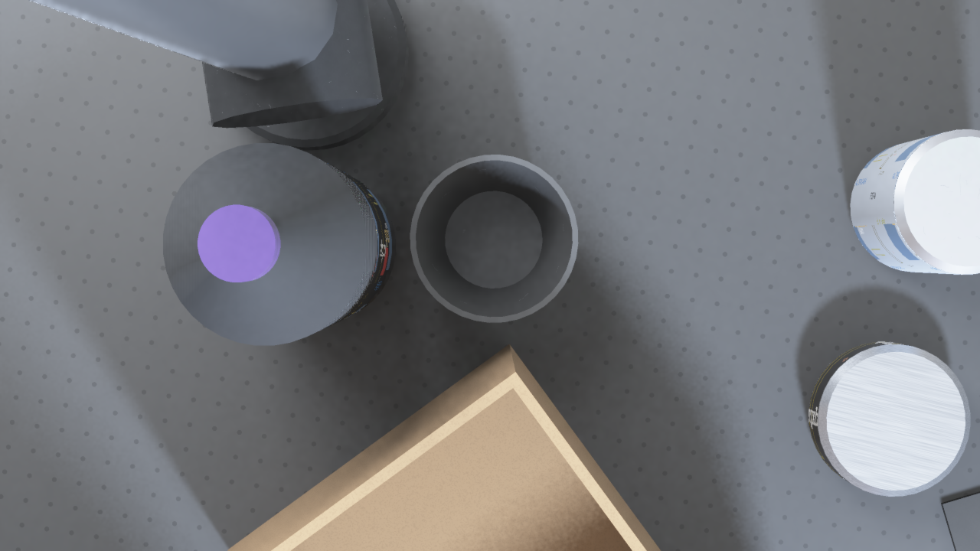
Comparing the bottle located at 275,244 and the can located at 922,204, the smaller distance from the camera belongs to the bottle.
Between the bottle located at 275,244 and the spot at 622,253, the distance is 0.35 m.
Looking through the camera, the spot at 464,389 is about 0.85 m away.
